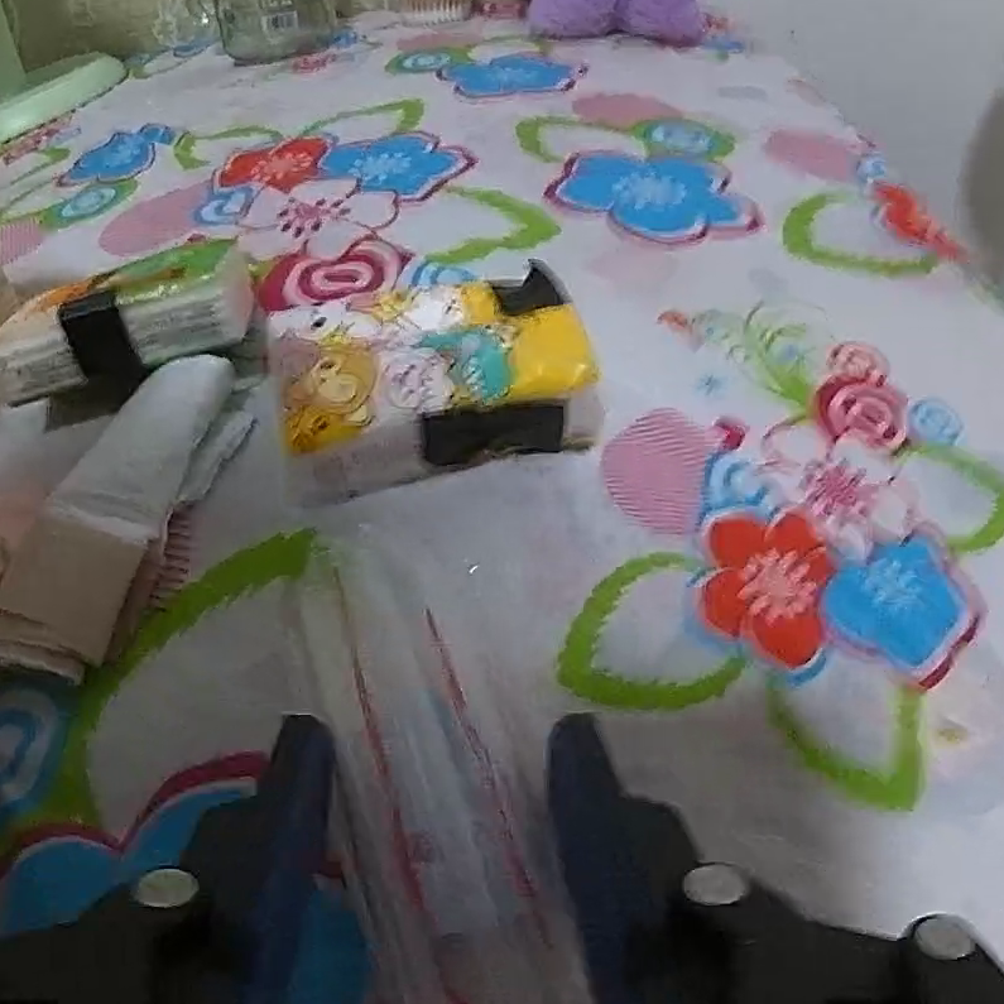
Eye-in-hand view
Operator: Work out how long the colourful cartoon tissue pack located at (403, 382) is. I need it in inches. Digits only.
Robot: 2.8
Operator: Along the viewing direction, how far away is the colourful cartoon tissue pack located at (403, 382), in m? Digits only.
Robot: 0.168
